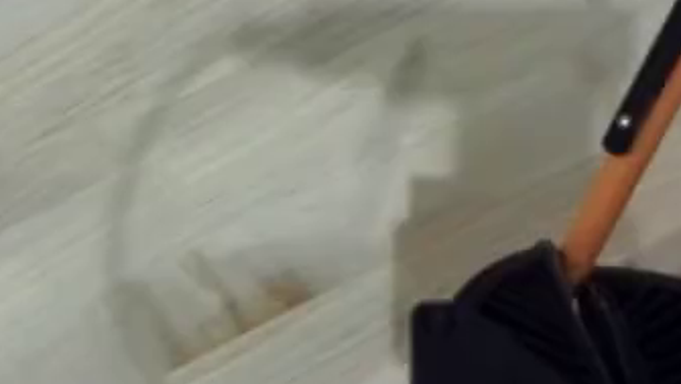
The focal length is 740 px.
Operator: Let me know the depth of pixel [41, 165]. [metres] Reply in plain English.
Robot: 0.344 meters, roughly.
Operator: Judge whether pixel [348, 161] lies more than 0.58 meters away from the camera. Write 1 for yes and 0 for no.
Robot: 0
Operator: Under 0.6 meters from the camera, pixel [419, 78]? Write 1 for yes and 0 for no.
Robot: 1
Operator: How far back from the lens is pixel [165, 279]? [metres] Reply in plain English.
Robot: 0.342 meters or so.
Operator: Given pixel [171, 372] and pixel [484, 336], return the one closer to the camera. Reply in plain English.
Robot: The nearer one is pixel [484, 336].
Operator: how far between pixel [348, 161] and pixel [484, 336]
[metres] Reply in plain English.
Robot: Somewhere around 0.200 meters.
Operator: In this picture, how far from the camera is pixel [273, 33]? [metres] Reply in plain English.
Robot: Depth: 0.334 meters.
